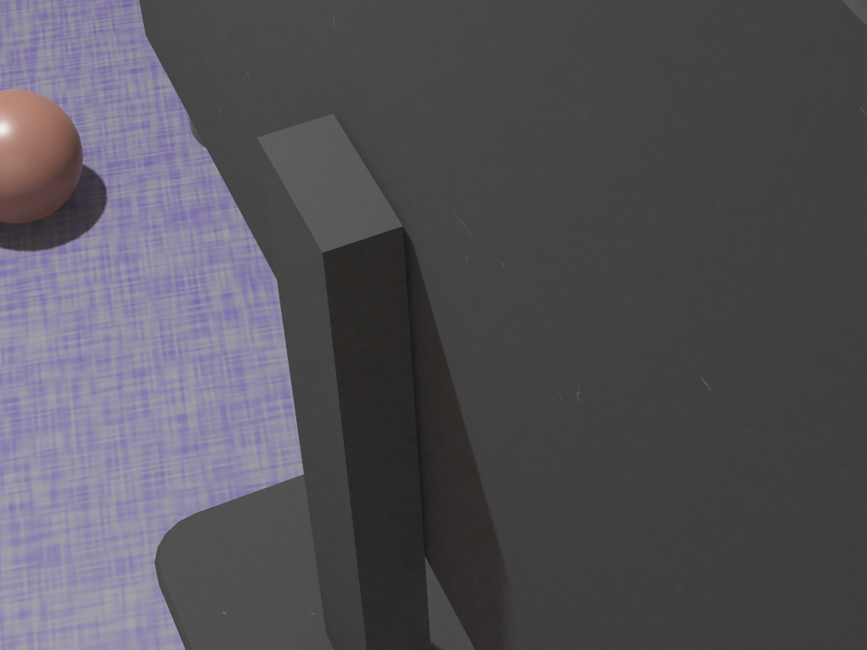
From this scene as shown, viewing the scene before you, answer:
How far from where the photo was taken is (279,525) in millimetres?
808

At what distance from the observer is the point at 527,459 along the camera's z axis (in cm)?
50.5

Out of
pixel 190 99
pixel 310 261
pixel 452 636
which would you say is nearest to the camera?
pixel 310 261

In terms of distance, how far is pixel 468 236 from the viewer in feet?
1.61

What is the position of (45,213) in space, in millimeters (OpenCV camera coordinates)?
(-194, -56, 937)

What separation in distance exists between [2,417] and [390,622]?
269mm

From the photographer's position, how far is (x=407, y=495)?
63.4 cm

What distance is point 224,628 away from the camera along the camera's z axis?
773 millimetres

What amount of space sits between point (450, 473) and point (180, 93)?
0.31m

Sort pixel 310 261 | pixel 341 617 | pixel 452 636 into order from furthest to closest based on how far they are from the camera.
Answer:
pixel 452 636 > pixel 341 617 > pixel 310 261

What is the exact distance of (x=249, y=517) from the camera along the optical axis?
31.95 inches

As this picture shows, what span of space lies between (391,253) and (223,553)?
287 mm

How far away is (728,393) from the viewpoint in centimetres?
36.1

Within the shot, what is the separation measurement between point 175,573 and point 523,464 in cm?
31.9

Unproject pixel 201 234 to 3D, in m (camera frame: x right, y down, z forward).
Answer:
(-0.117, -0.046, 0.946)

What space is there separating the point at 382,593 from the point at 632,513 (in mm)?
245

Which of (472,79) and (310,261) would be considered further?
(310,261)

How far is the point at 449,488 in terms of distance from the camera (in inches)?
23.68

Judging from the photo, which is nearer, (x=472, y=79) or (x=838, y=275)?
(x=838, y=275)

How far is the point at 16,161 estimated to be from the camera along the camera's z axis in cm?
90.9

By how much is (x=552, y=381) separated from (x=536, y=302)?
0.02m

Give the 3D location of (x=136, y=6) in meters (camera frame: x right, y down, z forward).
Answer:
(-0.170, -0.182, 1.075)

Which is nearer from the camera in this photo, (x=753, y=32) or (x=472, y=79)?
(x=753, y=32)
